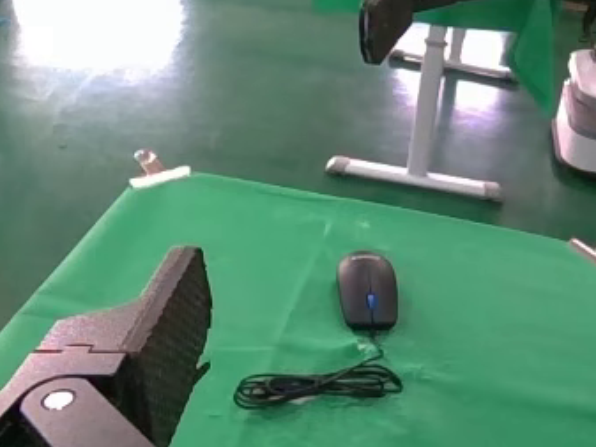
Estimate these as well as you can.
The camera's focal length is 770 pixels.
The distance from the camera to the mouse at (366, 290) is 0.743m.
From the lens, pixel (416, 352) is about 0.694m away.
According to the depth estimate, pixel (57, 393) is 0.111m from the camera.
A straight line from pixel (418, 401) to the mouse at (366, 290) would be 0.137m long.
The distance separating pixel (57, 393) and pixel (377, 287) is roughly 0.646m.
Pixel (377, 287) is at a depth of 0.745m.
